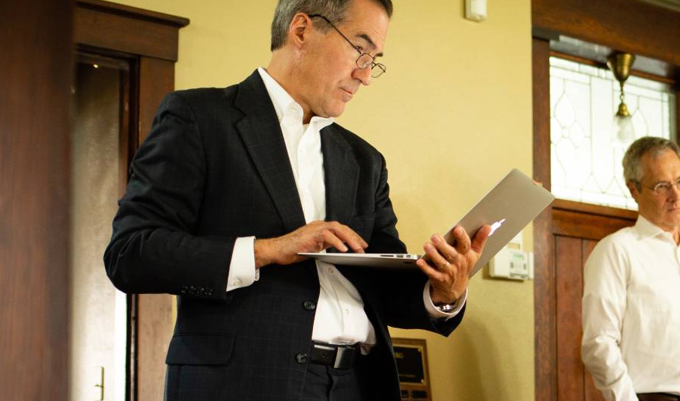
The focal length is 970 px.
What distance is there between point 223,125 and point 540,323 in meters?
2.23

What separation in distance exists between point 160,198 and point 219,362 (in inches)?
11.7

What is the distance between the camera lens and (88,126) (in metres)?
3.27

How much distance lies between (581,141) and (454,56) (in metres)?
0.81

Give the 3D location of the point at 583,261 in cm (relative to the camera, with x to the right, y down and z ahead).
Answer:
(100, 25, 396)

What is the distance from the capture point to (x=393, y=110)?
343 centimetres

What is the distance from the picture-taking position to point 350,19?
1916 millimetres

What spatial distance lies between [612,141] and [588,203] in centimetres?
34

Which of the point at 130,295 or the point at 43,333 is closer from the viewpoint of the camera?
the point at 43,333

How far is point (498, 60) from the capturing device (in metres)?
3.74

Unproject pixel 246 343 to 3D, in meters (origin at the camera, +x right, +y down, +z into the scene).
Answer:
(-0.16, 0.24, 1.62)

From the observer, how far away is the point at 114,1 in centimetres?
293

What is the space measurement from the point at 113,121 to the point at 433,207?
1144mm

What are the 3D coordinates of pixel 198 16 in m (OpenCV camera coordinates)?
(-0.44, -0.58, 3.07)

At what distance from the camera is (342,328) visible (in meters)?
1.70

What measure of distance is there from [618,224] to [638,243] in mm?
981

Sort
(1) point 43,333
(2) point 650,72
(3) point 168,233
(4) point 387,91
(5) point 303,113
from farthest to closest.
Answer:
(2) point 650,72 > (4) point 387,91 > (5) point 303,113 > (3) point 168,233 > (1) point 43,333

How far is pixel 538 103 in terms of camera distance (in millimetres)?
3830

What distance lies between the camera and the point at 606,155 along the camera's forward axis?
165 inches

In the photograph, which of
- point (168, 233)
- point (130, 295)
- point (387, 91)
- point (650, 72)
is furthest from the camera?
point (650, 72)

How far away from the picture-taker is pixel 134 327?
9.43ft

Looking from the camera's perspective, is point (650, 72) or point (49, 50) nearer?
point (49, 50)

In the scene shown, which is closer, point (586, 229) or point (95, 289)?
point (95, 289)
